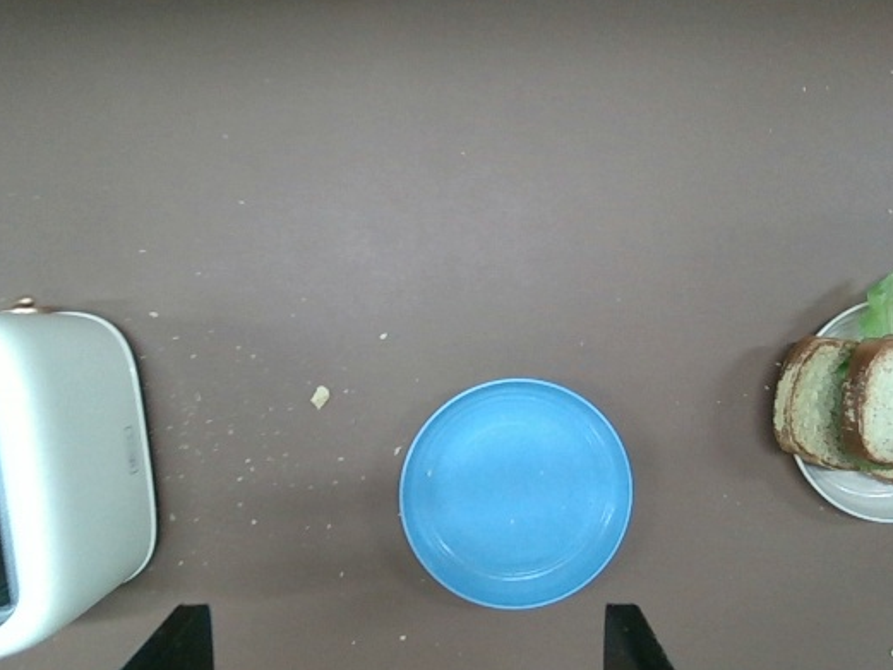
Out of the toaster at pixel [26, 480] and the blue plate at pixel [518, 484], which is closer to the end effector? the toaster
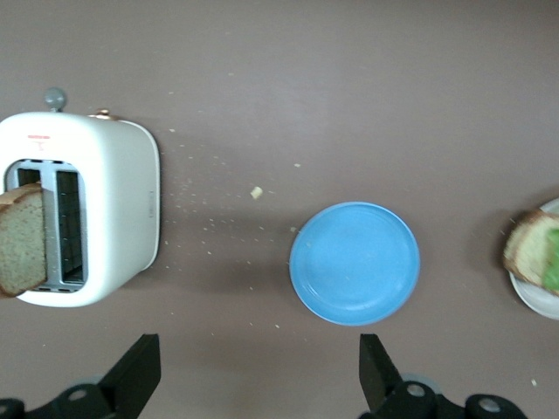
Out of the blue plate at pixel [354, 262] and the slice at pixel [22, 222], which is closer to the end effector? the slice
